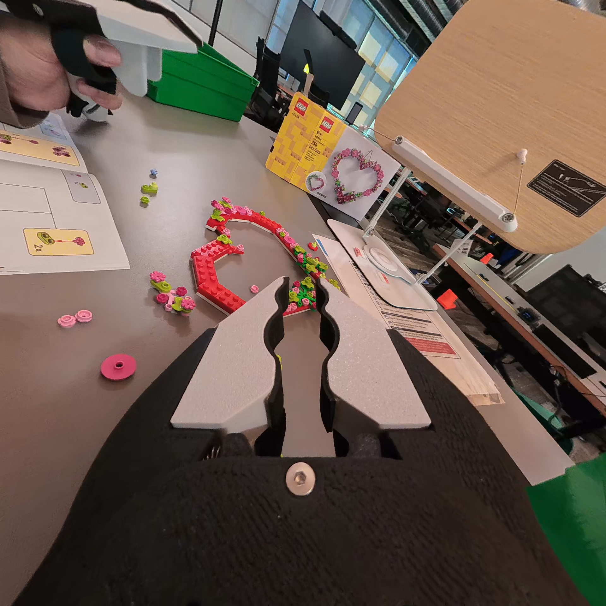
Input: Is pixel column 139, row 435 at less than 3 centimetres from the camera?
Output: no
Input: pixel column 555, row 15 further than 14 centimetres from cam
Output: yes
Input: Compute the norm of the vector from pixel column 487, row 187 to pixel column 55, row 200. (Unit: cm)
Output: 47.2
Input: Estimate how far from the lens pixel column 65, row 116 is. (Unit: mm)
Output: 292
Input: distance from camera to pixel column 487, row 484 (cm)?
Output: 5.3
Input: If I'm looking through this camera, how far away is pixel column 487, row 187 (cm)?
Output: 34.8
